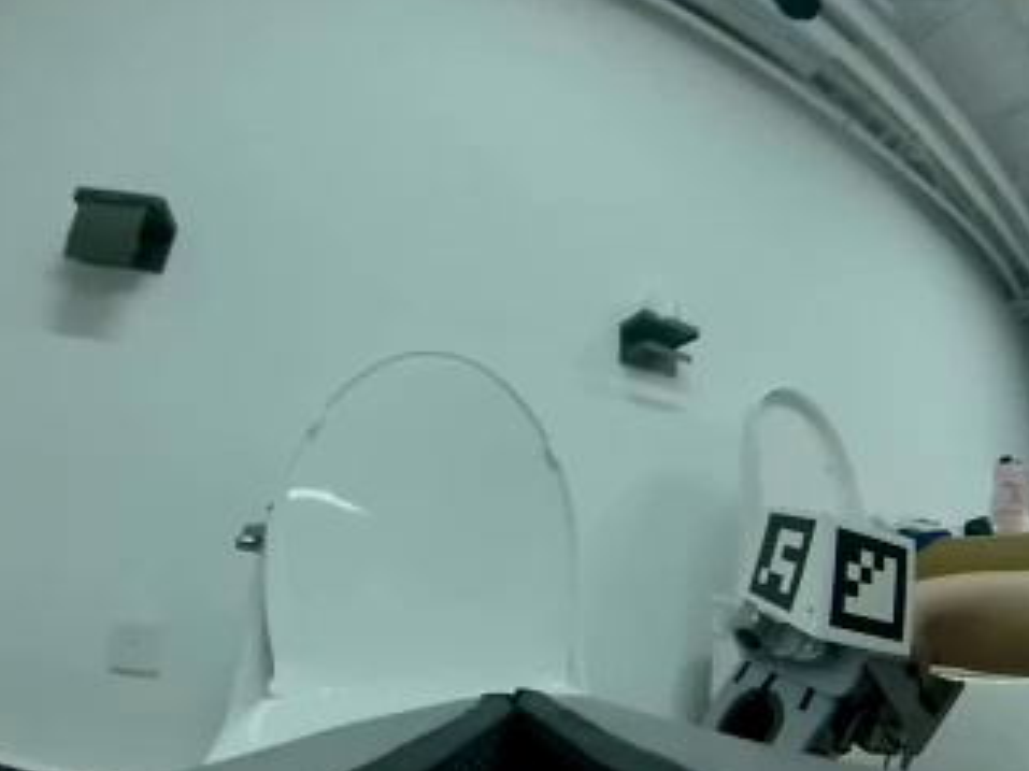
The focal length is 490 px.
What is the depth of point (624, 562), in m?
1.004
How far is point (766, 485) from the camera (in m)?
0.953
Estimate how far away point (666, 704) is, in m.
0.994
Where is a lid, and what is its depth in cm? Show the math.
Location: (420, 543)
Opposite edges: (420, 353), (420, 682)
Span in pixels = 682 - 353 = 329 px
Real span ≈ 39.3 cm
Distance = focal length × real span / span in pixels = 490 × 39.3 / 329 = 58.5 cm
